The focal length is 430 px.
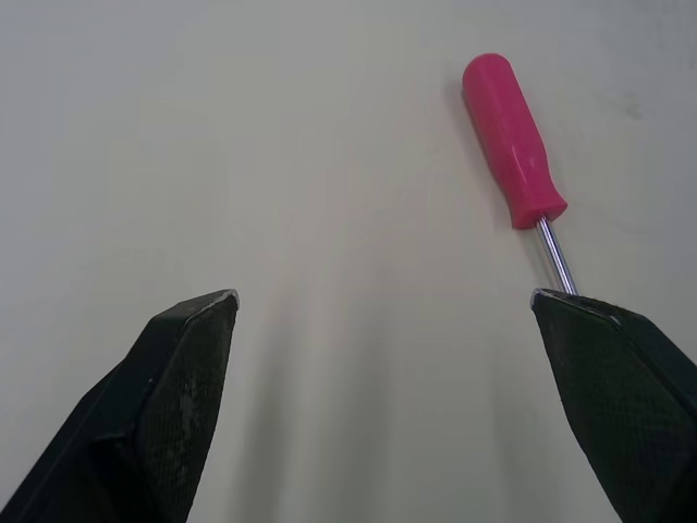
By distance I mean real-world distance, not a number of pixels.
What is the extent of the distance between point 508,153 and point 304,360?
119 millimetres

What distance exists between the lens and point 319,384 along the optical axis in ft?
0.486

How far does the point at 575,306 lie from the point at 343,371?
0.087 m

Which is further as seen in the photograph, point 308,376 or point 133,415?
point 308,376

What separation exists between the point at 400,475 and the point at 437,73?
18.8 centimetres

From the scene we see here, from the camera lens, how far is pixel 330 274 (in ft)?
0.545

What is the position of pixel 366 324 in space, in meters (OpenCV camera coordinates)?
(0.006, 0.023, 0.158)

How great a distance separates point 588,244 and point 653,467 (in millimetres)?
136

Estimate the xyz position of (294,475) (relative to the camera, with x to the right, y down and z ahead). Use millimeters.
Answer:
(-18, 67, 134)

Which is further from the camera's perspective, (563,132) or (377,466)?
(563,132)

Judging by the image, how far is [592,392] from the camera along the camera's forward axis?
7.7 cm

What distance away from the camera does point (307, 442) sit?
0.139 meters

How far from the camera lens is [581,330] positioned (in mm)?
81

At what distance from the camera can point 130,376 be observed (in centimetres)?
6.1

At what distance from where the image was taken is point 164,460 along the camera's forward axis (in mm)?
61

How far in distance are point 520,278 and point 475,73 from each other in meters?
0.097

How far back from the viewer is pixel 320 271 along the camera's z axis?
166mm

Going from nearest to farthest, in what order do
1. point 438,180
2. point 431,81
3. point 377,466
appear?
point 377,466 → point 438,180 → point 431,81

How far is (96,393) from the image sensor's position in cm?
5.9

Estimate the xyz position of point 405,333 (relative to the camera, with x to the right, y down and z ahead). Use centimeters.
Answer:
(2.0, 2.6, 15.7)

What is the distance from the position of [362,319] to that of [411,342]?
2.0 cm

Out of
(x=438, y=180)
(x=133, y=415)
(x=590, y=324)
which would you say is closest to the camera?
(x=133, y=415)

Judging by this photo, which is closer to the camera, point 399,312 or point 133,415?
point 133,415
